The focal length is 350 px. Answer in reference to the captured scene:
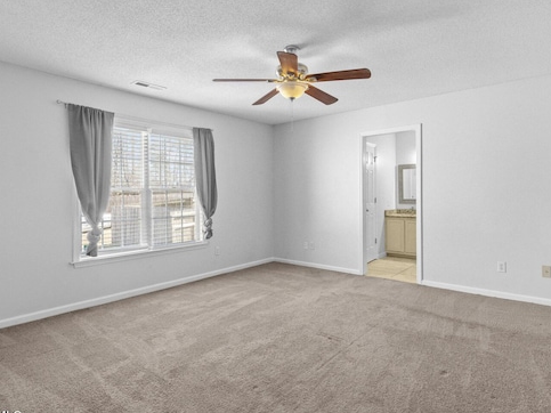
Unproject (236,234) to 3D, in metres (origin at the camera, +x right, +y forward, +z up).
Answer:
(-0.63, 5.73, -0.45)

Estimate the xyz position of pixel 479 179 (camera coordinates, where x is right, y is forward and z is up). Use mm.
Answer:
(2486, 4165, 329)

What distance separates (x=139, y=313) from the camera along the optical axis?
148 inches

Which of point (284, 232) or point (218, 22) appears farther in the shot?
point (284, 232)

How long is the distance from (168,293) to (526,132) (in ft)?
15.2

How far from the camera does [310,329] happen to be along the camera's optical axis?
3244mm

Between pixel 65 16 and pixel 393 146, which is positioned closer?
pixel 65 16

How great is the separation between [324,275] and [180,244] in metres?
2.16

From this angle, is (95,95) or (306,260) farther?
(306,260)

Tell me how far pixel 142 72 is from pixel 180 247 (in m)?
2.35

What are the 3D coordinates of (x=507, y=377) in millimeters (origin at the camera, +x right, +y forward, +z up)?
(1555, 2340, -1143)

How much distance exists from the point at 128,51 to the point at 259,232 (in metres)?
3.69

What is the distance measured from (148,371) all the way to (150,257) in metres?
2.24

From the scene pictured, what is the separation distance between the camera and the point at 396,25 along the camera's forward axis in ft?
8.44

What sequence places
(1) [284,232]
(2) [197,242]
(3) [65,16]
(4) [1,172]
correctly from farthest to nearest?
1. (1) [284,232]
2. (2) [197,242]
3. (4) [1,172]
4. (3) [65,16]

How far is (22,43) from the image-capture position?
2951 millimetres

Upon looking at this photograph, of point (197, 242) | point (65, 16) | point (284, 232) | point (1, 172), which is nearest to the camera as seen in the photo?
point (65, 16)

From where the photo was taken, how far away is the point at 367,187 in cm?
606

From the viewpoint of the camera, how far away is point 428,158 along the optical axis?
4.58m

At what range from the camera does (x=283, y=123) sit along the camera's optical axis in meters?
6.18

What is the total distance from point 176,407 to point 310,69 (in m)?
3.08

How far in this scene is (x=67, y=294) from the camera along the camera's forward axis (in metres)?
3.84

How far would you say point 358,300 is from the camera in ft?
13.3
